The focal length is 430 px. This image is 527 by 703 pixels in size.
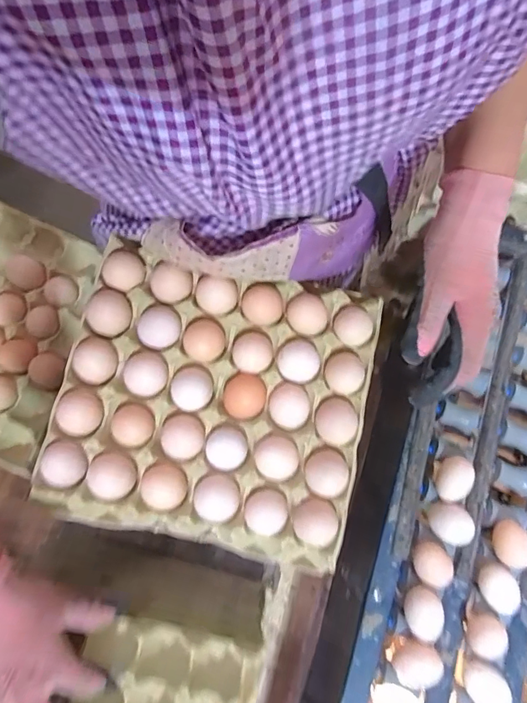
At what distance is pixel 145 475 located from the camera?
1.325ft

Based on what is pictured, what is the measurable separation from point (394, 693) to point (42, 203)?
4.370 ft

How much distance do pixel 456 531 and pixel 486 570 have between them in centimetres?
6.5

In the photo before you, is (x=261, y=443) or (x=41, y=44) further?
(x=261, y=443)

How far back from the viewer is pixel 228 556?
2.354 feet

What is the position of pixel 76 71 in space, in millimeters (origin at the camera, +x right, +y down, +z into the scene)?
(-78, -116, 179)

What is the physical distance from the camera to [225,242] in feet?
1.32

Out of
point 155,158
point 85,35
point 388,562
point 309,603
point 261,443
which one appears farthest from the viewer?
point 309,603

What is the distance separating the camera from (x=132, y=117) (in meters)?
0.20

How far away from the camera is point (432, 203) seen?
643mm

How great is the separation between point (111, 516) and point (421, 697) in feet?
1.32

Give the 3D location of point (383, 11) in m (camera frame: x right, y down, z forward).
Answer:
(0.052, -0.147, 0.188)

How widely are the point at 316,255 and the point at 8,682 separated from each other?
44.2cm

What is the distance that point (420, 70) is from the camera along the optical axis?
0.21 meters

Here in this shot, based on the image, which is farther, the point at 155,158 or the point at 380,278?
the point at 380,278

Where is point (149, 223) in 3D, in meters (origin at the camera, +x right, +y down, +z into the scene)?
(-0.106, -0.118, 0.400)

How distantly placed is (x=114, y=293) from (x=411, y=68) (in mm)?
323

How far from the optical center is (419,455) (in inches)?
20.72

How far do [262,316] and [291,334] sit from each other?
0.116 ft

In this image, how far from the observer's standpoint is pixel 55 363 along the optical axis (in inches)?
21.73

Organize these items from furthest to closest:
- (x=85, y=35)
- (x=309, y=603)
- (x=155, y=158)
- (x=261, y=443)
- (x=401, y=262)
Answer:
(x=401, y=262) > (x=309, y=603) > (x=261, y=443) > (x=155, y=158) > (x=85, y=35)

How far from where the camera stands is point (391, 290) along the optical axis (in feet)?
2.91

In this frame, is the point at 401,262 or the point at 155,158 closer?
the point at 155,158
